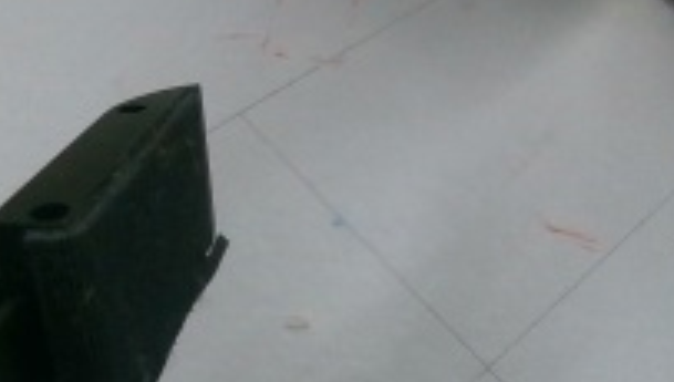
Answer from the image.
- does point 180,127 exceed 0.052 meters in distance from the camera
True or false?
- true
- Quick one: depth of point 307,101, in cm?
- Approximately 19.9 centimeters.
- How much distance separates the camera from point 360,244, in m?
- Close to 0.174 meters.
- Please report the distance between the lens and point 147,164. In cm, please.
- About 9.3 centimeters.
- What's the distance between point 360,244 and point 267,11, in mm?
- roughly 83 millimeters
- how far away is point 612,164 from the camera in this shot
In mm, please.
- That's 187 millimeters.
